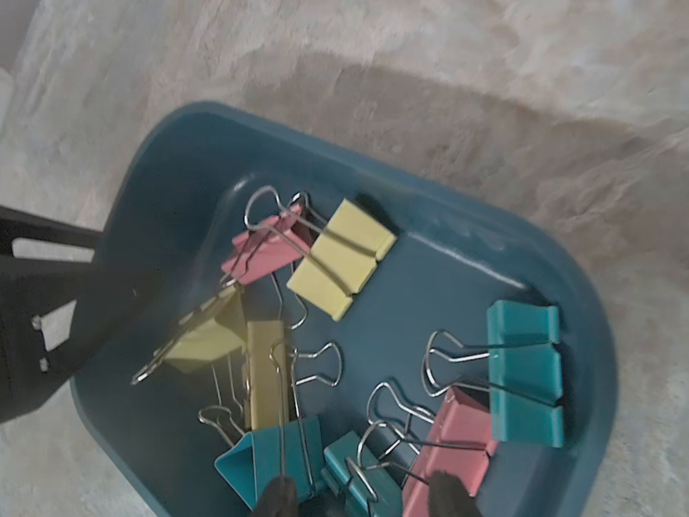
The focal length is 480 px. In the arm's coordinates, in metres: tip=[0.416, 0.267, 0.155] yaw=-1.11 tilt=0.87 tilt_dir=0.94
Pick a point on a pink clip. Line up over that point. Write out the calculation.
Pink clip: at (461, 421)
Spot straight below the gripper: (494, 437)
Offset right in the image: about -0.016 m
Offset up in the image: about 0.004 m
Image right, in the arm's axes = (cos(yaw), sin(yaw)) = (cos(-1.11), sin(-1.11)) = (0.445, -0.896)
Image up, in the arm's axes = (-sin(yaw), cos(yaw)) = (0.896, 0.445)
Move = offset right * image right + offset up * image up = -0.016 * (0.445, -0.896) + 0.004 * (0.896, 0.445) = (-0.004, 0.016) m
Goal = tip + move = (0.416, 0.267) + (-0.004, 0.016) = (0.412, 0.283) m
Distance to move = sqrt((-0.004)^2 + 0.016^2) = 0.016 m
Lined up before the move (within 0.02 m)? 0.016 < 0.02, so yes
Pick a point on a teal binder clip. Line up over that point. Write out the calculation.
Teal binder clip: at (522, 385)
Spot straight below the gripper: (494, 437)
Offset right in the image: about 0.011 m
Offset up in the image: about 0.017 m
Image right, in the arm's axes = (cos(yaw), sin(yaw)) = (cos(-1.11), sin(-1.11)) = (0.445, -0.896)
Image up, in the arm's axes = (-sin(yaw), cos(yaw)) = (0.896, 0.445)
Move = offset right * image right + offset up * image up = 0.011 * (0.445, -0.896) + 0.017 * (0.896, 0.445) = (0.020, -0.002) m
Goal = tip + move = (0.416, 0.267) + (0.020, -0.002) = (0.436, 0.265) m
Distance to move = sqrt(0.020^2 + (-0.002)^2) = 0.02010 m
Lined up before the move (within 0.02 m)? 0.02010 >= 0.02, so no
